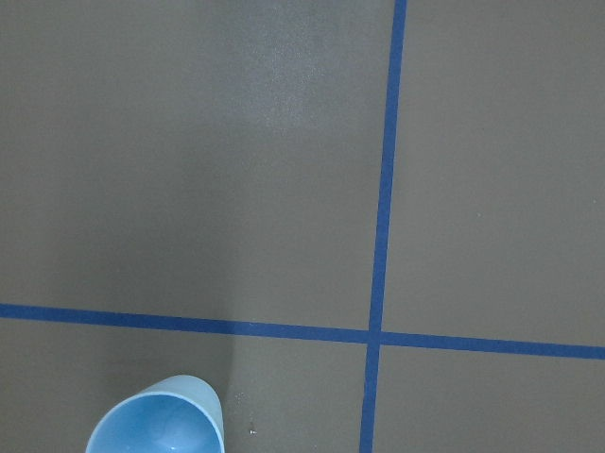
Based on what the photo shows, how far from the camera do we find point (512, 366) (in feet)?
1.132

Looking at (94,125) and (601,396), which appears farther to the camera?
(601,396)

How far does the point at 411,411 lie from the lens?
33.6 cm

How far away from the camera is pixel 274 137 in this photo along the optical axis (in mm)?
339

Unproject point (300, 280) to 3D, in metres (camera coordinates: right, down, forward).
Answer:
(-0.002, 0.043, 0.334)

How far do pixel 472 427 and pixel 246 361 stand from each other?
0.602 feet

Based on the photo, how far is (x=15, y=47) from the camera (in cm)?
32.6

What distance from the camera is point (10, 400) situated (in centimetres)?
31.0

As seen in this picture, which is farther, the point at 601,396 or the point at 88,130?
the point at 601,396

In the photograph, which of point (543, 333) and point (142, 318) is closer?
point (142, 318)

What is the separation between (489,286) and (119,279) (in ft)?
0.935

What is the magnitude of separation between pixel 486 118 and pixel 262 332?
9.76 inches

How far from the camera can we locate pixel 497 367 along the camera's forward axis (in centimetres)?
34.4

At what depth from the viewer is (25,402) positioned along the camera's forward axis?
31.1 cm

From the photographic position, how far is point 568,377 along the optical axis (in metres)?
0.349

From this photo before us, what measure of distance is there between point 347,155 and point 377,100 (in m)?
0.051

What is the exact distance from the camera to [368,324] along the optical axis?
337 millimetres

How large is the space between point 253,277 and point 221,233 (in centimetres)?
4.2

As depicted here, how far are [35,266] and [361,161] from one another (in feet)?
0.839

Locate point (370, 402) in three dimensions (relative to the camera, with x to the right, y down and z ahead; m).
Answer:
(0.051, 0.136, 0.333)

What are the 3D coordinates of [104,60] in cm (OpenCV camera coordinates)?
(-15.1, -12.5, 33.1)
